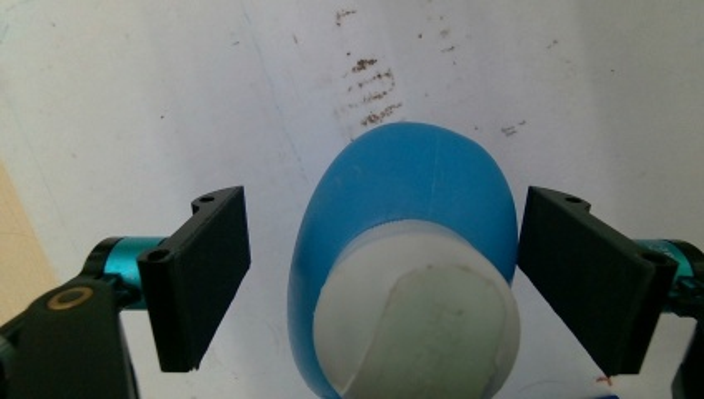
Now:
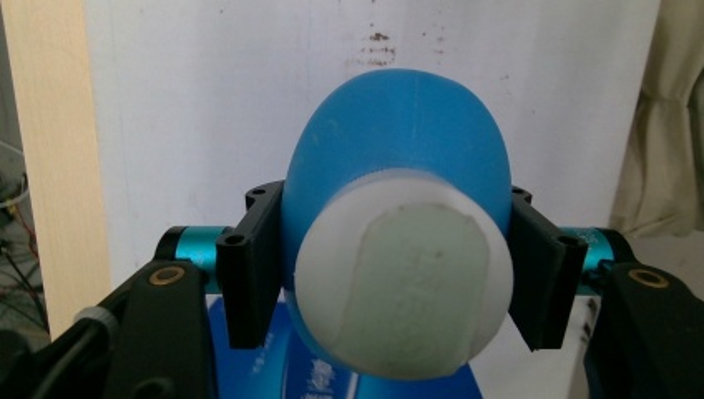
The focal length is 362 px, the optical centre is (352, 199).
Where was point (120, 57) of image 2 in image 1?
[67, 218]
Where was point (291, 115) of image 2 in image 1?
[291, 206]
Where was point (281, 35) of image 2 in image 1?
[242, 114]
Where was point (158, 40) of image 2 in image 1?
[102, 181]
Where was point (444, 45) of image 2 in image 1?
[452, 38]
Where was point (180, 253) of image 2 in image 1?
on the gripper
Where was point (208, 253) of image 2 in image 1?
on the gripper
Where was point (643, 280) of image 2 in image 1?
on the gripper
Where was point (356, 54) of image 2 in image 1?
[342, 97]
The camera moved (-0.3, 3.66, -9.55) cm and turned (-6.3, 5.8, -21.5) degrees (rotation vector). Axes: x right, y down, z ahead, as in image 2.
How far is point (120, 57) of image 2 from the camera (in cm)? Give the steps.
In image 1: (67, 218)
Lens distortion: small
Corrected for the turn = (67, 218) rotated by (6.3, -5.8, 21.5) degrees = (20, 54)
Shift in x = 20 − 120 = -100 px
Pixels from centre = 20 − 352 = -332 px
Depth = (focal length × move right − pixels from centre × move ahead) / shift = (362 × (-0.3) − (-332) × (-9.55)) / (-100) = (-108.6 − 3170.6) / (-100) = -3279.2 / (-100) = 32.8 cm
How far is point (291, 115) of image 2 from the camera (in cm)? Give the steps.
In image 1: (291, 206)
Lens distortion: small
Corrected for the turn = (291, 206) rotated by (6.3, -5.8, 21.5) degrees = (262, 136)
Shift in x = 262 − 291 = -29 px
Pixels from centre = 262 − 352 = -90 px
Depth = (focal length × move right − pixels from centre × move ahead) / shift = (362 × (-0.3) − (-90) × (-9.55)) / (-29) = (-108.6 − 859.5) / (-29) = -968.1 / (-29) = 33.4 cm
